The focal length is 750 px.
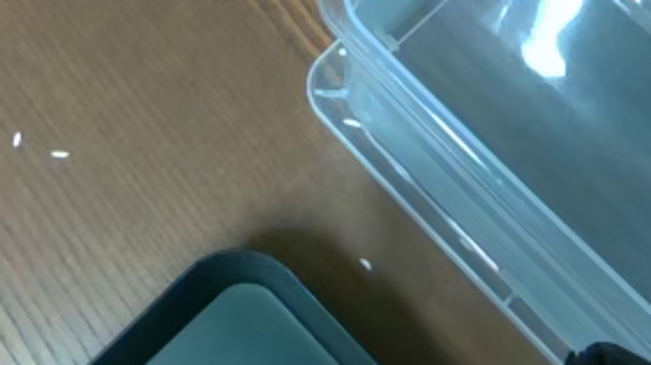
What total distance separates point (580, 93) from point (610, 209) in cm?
4.9

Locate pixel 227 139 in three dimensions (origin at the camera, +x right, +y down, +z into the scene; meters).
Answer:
(-0.043, -0.019, 0.321)

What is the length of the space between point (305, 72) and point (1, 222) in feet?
0.48

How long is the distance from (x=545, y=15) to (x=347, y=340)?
0.533 ft

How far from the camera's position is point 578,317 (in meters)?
0.28

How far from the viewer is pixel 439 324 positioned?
309 mm

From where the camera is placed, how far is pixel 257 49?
32.9cm

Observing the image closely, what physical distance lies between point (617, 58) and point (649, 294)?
97 mm

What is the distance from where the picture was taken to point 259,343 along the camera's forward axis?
0.30 m

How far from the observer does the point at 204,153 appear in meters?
0.32

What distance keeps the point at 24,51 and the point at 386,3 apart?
16.5 cm

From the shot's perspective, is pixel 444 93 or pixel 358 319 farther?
pixel 444 93

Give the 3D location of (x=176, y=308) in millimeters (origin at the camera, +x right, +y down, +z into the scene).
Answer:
(-60, 50, 299)

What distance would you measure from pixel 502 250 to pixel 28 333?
0.19m

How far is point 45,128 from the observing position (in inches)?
12.53

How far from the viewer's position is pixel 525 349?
1.013ft

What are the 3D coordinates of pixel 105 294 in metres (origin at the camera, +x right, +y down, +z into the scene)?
(-0.092, 0.047, 0.306)

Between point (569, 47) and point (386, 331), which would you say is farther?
point (569, 47)

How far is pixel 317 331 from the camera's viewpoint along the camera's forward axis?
30.3cm

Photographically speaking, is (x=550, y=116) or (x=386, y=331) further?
(x=550, y=116)

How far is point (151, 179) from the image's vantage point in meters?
0.32
